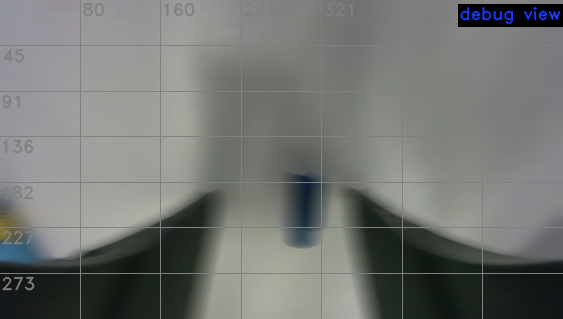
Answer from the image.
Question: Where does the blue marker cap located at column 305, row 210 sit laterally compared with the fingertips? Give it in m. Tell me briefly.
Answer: 0.012 m right to line up with the blue marker cap located at column 305, row 210.

